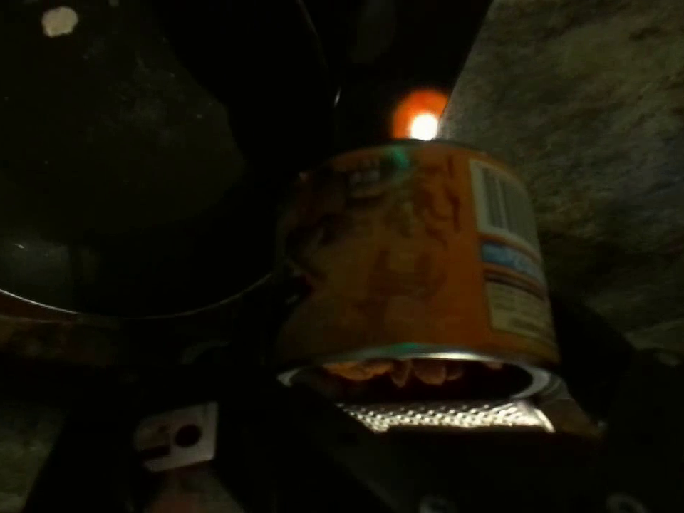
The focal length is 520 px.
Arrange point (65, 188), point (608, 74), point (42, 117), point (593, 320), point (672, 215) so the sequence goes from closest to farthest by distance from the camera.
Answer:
point (593, 320) < point (42, 117) < point (65, 188) < point (608, 74) < point (672, 215)

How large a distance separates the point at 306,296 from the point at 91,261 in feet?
0.587

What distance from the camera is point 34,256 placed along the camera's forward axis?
249mm

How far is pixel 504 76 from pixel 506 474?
25.3cm

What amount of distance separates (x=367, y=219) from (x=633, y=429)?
69 millimetres

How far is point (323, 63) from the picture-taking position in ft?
0.584

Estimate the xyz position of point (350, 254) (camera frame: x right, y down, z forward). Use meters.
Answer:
(0.002, -0.001, 0.128)

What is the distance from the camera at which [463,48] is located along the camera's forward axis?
27.7cm

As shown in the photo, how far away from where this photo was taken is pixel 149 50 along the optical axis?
0.691 feet

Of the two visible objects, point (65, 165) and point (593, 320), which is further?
point (65, 165)

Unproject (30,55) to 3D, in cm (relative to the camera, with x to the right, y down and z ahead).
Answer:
(-12.9, -8.3, 20.7)

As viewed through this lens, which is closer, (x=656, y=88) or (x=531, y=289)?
(x=531, y=289)

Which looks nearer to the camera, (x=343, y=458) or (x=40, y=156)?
(x=343, y=458)

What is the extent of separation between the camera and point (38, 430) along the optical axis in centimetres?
22.2

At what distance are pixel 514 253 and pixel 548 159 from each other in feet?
0.727

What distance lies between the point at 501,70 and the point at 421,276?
21.2 cm

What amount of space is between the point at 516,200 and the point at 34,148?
21.1 centimetres

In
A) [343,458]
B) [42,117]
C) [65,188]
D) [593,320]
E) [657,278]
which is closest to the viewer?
[343,458]

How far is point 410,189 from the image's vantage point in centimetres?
13.2

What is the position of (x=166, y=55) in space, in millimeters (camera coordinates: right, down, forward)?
(-73, -84, 212)

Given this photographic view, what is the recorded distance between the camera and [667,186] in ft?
1.153

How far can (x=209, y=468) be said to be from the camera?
113mm

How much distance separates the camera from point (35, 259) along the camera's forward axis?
24.9 cm
